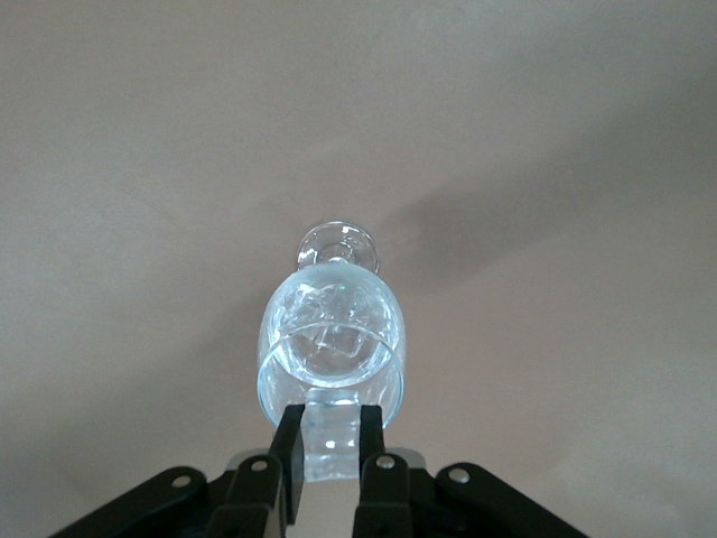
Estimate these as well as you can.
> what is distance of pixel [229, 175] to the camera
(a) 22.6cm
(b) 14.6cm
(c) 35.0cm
(c) 35.0cm
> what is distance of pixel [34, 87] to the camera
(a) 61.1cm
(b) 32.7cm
(b) 32.7cm
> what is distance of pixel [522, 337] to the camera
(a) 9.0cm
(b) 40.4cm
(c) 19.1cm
(b) 40.4cm
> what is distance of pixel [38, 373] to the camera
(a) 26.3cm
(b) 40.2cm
(b) 40.2cm
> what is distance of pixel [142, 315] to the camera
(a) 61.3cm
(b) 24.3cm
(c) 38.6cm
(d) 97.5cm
(c) 38.6cm
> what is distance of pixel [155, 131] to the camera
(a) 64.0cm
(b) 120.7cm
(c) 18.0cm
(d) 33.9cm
(d) 33.9cm
